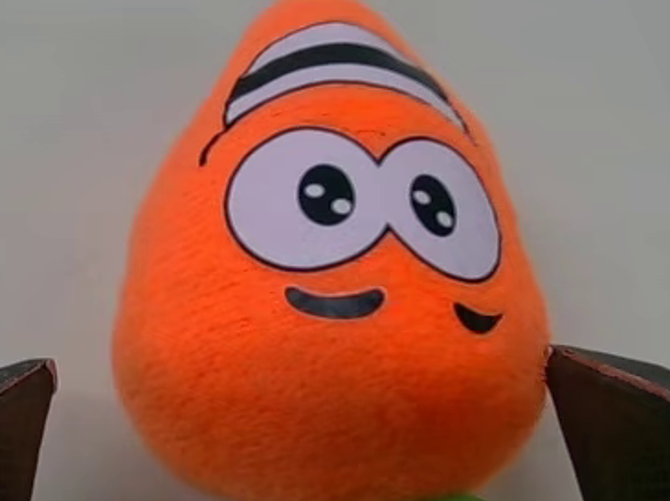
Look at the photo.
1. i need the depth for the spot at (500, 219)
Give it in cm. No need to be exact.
around 11 centimeters
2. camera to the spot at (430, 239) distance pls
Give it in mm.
around 101 millimeters
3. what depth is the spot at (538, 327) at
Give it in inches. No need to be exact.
around 4 inches
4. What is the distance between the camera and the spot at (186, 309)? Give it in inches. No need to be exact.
around 4 inches
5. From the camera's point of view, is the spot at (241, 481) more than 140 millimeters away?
no
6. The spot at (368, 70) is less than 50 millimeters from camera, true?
no
